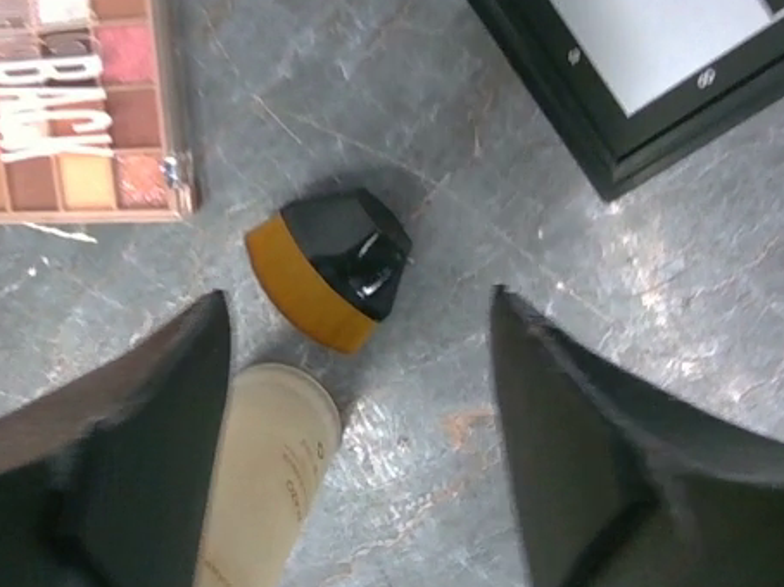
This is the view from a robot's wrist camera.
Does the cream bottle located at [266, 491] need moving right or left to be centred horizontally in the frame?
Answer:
right
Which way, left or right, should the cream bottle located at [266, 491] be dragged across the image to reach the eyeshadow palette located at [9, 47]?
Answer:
left
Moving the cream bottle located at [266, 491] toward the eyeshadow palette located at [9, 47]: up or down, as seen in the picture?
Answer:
up
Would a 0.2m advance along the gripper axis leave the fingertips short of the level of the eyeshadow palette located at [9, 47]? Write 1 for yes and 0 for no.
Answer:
0
